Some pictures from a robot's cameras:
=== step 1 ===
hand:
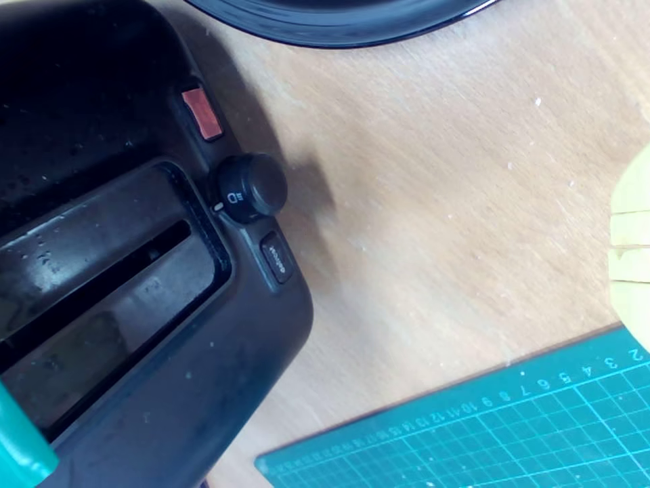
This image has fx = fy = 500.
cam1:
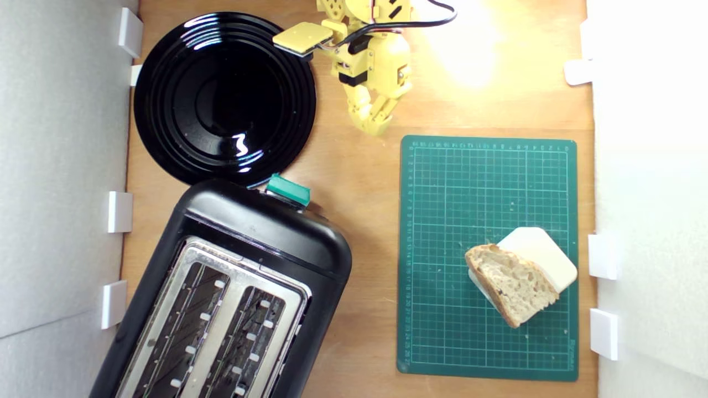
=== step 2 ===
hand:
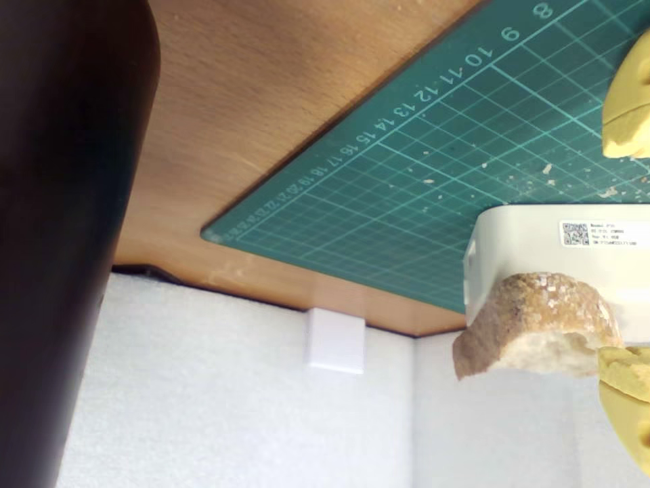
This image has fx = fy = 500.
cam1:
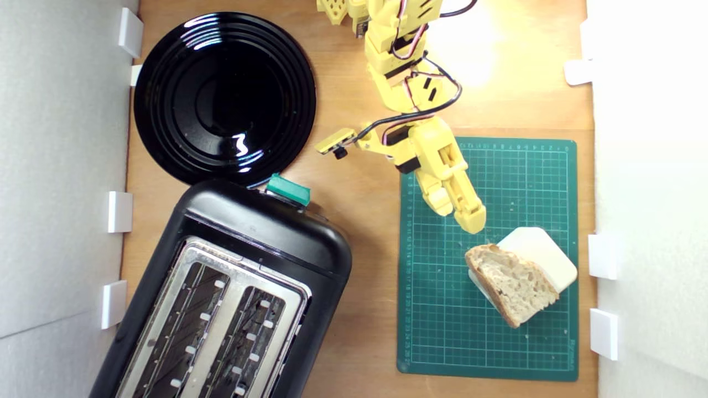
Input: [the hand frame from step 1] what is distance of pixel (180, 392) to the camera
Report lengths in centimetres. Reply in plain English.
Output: The photo places pixel (180, 392) at a depth of 22.6 centimeters.
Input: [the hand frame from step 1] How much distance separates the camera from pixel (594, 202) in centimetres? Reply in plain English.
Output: Looking through the camera, pixel (594, 202) is about 25.7 centimeters away.
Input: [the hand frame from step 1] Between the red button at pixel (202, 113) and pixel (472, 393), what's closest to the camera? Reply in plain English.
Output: Between pixel (472, 393) and the red button at pixel (202, 113), the nearer to the camera turns out to be the red button at pixel (202, 113).
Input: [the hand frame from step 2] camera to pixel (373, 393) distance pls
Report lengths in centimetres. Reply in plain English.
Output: Relative to the camera, pixel (373, 393) sits at a depth of 62.1 centimeters.
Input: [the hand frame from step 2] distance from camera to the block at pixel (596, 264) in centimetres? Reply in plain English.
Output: The distance from the camera to the block at pixel (596, 264) is 30.2 centimeters.
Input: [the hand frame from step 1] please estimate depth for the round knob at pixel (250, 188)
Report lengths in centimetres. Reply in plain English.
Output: Along the camera's viewing axis, the round knob at pixel (250, 188) is 25.2 centimeters out.
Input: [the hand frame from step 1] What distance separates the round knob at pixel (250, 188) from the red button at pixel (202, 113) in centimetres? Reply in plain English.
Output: The segment joining the round knob at pixel (250, 188) and the red button at pixel (202, 113) has a length of 4.8 centimeters.
